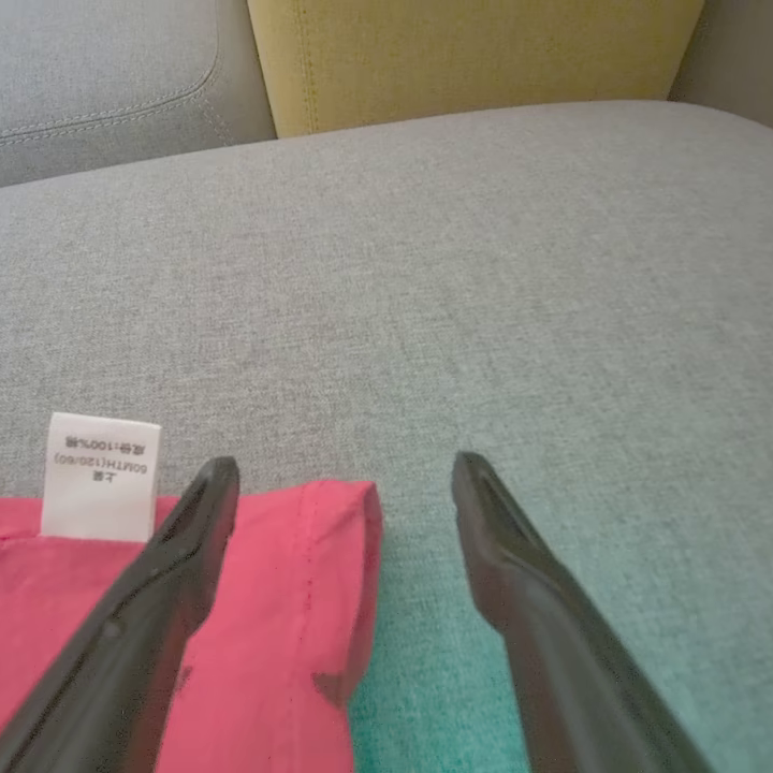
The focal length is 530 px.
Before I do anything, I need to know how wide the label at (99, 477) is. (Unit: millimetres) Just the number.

26

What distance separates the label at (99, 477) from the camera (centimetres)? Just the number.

12.6

